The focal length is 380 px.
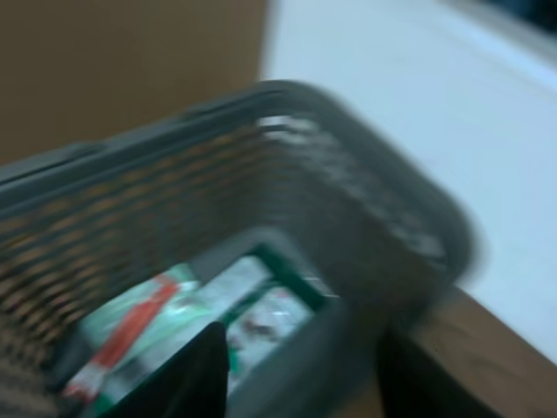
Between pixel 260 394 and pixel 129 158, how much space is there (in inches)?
12.48

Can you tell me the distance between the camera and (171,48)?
1.799 feet

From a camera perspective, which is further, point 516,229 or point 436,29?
point 516,229

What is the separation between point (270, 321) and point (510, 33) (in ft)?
1.534

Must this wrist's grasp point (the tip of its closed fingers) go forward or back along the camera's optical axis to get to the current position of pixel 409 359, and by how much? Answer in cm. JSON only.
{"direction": "back", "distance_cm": 2.4}

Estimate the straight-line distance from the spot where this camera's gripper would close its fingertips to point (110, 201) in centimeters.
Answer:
34.4

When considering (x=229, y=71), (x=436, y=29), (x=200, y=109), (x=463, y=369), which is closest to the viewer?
(x=200, y=109)

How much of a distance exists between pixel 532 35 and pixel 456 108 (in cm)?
11.5

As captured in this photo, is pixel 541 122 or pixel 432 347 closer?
pixel 541 122

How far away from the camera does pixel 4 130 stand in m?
0.466

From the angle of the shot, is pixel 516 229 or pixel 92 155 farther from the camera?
pixel 516 229

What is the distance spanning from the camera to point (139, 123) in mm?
595

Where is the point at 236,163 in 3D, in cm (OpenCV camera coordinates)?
(-5.2, -5.7, 47.8)

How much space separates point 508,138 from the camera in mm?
466

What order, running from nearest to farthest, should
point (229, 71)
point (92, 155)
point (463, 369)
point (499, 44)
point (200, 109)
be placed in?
point (92, 155), point (200, 109), point (499, 44), point (463, 369), point (229, 71)

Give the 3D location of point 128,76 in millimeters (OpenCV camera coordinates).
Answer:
(-207, -184, 531)

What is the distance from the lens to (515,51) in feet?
1.389

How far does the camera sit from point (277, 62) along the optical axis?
694 mm

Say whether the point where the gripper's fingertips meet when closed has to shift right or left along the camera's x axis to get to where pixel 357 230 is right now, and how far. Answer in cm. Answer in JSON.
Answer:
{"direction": "right", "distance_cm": 9.4}

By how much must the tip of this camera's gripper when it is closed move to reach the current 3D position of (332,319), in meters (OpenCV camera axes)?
(0.073, 0.125, 0.442)

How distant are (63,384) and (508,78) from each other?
0.633 meters

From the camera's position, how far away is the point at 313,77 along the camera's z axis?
0.648 meters

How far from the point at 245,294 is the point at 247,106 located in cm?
25.9

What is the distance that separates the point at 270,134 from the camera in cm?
47.4

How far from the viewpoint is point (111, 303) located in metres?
0.484

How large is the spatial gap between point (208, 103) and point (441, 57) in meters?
0.308

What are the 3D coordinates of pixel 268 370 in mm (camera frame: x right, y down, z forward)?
(-12, 207, 482)
